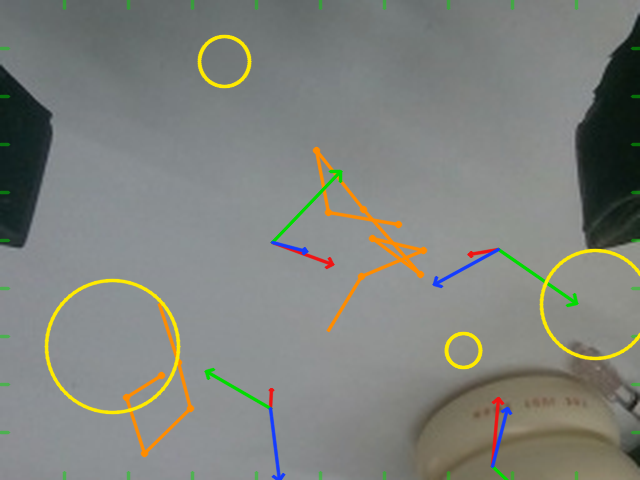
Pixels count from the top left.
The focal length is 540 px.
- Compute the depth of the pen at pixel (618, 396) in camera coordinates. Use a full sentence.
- The pen at pixel (618, 396) sits 259 mm from the camera.
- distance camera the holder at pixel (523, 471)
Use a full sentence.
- The camera sees the holder at pixel (523, 471) at a depth of 212 mm.
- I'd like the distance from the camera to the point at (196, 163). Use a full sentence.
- The camera sees the point at (196, 163) at a depth of 176 mm.
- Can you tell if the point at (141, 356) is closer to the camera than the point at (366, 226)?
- no
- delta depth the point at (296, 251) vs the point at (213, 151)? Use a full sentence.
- From the camera, the point at (296, 251) is more distant than the point at (213, 151) by 27 mm.
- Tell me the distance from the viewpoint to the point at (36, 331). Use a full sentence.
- In this image, the depth of the point at (36, 331) is roughly 222 mm.
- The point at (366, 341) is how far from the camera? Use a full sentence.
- The range from the camera to the point at (366, 341) is 235 mm.
